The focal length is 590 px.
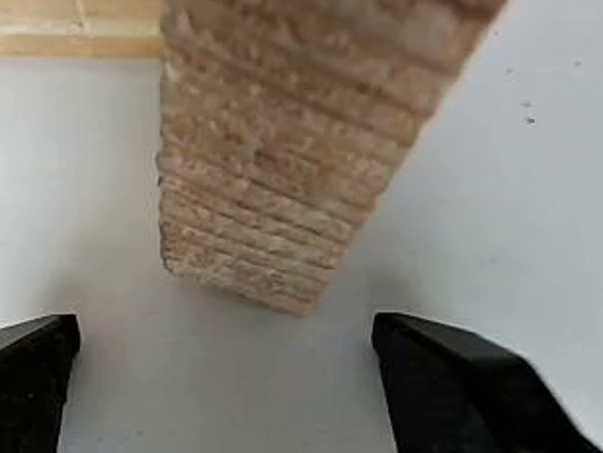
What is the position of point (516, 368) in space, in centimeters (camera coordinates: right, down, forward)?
(2.5, 1.7, 7.2)

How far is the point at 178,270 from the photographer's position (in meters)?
0.10

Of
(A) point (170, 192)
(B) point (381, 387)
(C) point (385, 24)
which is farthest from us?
(B) point (381, 387)

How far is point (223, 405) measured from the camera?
0.10 m

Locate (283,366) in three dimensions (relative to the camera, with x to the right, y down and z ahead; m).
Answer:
(-0.003, 0.024, 0.100)

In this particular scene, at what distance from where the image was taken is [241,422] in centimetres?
9.5

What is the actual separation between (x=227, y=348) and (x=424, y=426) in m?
0.04

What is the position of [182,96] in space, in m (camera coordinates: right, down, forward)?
(-0.012, -0.013, 0.062)

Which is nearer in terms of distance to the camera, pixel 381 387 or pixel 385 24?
pixel 385 24

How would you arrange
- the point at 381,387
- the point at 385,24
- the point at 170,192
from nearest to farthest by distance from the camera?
the point at 385,24 → the point at 170,192 → the point at 381,387

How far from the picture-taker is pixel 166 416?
0.09m

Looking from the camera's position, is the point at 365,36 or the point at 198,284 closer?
the point at 365,36

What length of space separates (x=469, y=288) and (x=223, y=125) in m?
0.06

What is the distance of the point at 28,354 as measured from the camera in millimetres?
74

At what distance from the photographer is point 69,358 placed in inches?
3.25

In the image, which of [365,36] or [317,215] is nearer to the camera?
[365,36]

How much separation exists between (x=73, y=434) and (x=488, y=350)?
65mm

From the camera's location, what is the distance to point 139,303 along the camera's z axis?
0.336 ft

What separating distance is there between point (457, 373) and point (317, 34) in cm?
4.3

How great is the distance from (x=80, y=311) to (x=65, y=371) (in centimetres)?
2.1

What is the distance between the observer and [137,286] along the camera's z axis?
0.340 feet

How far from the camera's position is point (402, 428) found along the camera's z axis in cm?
8.3
